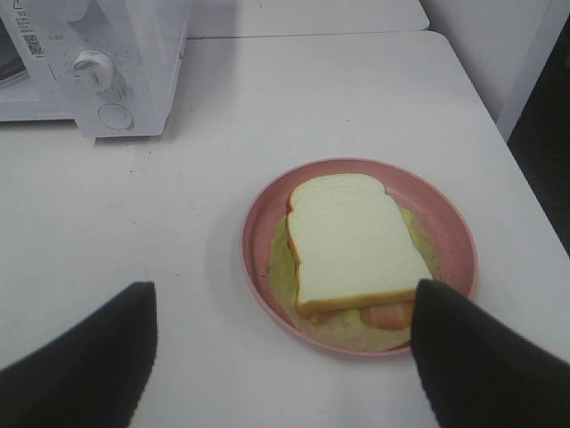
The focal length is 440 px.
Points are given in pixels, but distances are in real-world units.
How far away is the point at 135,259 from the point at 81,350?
0.36m

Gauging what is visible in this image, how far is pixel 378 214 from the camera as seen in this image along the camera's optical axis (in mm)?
395

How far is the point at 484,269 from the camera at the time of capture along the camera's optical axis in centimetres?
41.5

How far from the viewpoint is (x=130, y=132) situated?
51.6cm

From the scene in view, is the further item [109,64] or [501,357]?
[109,64]

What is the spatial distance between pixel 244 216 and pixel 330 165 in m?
0.10

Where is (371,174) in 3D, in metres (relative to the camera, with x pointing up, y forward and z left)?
(0.024, 0.466, -0.092)

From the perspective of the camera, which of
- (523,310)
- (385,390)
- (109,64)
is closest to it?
(385,390)

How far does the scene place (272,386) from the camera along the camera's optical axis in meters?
0.35

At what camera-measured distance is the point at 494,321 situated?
0.09 metres

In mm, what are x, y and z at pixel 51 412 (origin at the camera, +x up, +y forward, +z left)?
(-32, 66, 34)

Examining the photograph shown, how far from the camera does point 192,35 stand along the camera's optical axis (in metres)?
0.70

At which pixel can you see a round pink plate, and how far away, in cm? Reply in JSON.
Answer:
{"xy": [258, 223], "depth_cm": 43.5}

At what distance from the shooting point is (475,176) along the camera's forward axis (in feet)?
1.63

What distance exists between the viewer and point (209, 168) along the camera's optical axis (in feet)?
1.67

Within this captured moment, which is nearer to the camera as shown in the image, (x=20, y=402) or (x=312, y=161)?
(x=20, y=402)

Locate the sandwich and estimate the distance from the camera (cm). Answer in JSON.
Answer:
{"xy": [352, 241], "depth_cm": 37.5}

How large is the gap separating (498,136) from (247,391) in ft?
1.35

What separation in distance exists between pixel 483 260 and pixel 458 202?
0.236 ft
